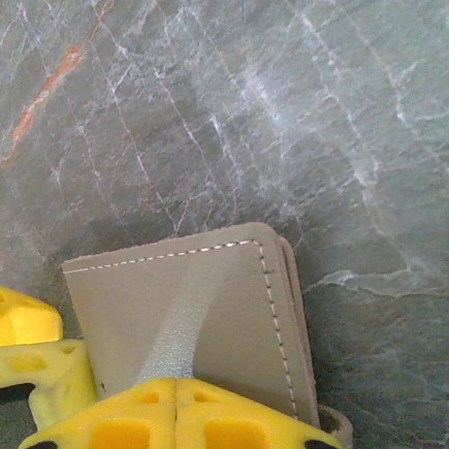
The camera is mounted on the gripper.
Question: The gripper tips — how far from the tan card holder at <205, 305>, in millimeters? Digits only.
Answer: 23

